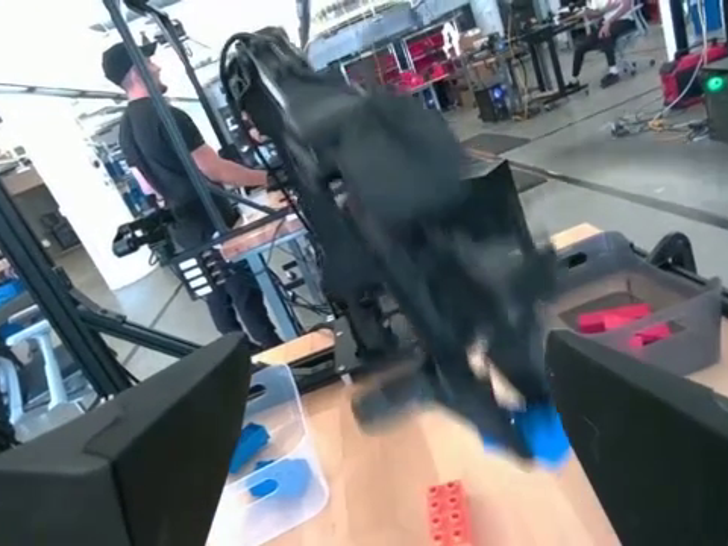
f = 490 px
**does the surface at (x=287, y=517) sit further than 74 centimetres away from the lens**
no

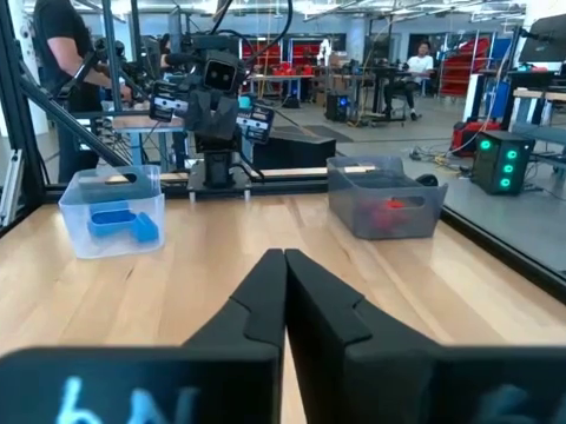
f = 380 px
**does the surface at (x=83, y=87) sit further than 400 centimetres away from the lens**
no

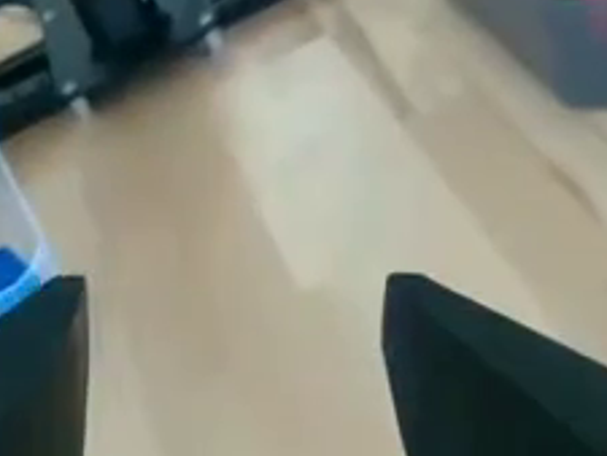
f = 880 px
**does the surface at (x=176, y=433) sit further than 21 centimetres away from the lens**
yes

